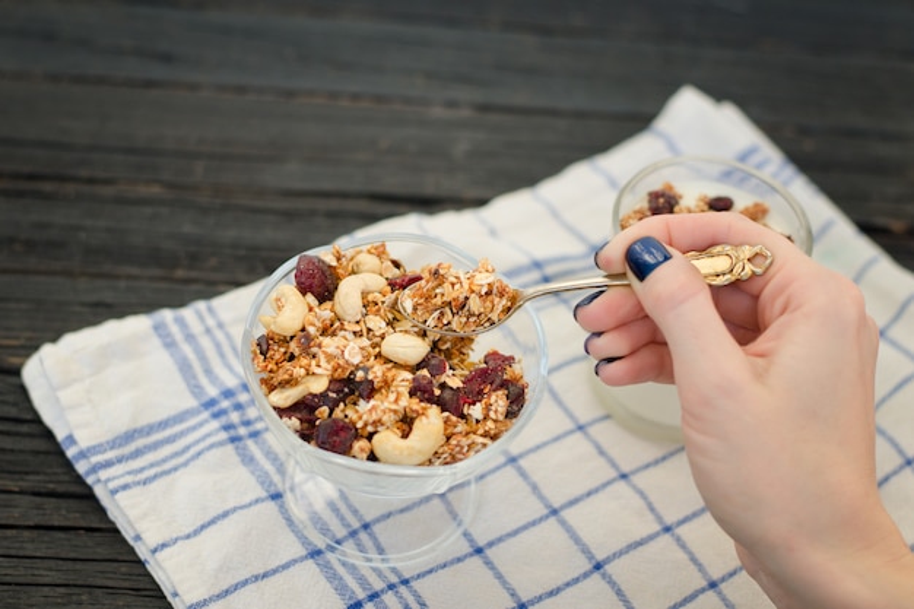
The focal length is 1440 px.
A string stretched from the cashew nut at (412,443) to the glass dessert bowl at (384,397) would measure 22 millimetres.
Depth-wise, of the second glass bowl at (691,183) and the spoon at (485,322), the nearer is the spoon.
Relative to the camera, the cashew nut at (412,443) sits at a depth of 466 millimetres.
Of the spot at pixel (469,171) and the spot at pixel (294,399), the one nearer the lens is the spot at pixel (294,399).
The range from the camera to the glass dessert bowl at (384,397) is 480 millimetres.
